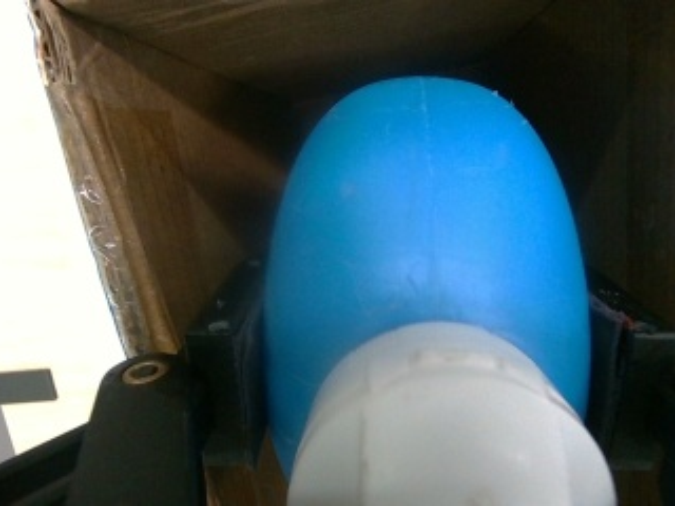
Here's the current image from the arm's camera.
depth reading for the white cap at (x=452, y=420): 1.8 in.
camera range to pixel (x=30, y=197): 10.7 in.
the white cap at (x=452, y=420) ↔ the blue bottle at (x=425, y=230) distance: 1.1 in.
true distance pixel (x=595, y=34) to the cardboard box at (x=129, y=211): 4.0 in.
